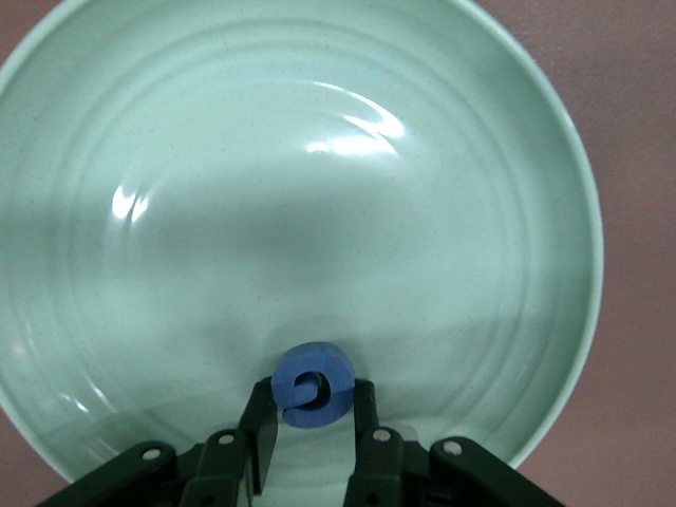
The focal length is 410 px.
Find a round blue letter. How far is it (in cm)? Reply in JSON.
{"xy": [313, 385], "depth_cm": 14.9}
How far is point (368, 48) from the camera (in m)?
0.126
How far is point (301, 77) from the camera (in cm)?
13.1
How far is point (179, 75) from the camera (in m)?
0.130
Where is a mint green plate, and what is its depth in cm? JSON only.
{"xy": [317, 211], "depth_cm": 14.1}
